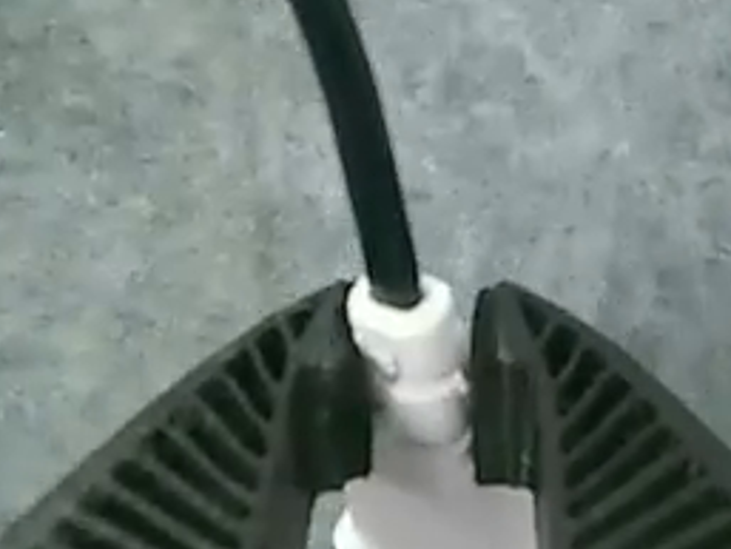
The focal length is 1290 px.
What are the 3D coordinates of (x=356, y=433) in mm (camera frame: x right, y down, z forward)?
(-1, 15, 122)

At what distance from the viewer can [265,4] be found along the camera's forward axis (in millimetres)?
170

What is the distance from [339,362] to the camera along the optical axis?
11.9 centimetres

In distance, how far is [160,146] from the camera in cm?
17.0

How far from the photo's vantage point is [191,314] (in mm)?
166

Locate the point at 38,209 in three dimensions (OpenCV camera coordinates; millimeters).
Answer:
(-42, -9, 171)

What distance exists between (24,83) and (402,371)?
77 mm

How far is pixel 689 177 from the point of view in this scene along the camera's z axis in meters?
0.160

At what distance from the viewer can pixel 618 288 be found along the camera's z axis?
159 mm

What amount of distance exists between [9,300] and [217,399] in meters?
0.064

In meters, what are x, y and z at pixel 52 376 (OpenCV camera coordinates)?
(-0.039, 0.012, 0.167)

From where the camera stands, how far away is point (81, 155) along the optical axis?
171mm

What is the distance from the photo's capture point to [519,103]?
0.538 feet

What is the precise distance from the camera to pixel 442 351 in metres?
0.124

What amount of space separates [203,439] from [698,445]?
41 mm

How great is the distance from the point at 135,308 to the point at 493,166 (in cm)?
4.9

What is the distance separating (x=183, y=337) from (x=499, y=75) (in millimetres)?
52
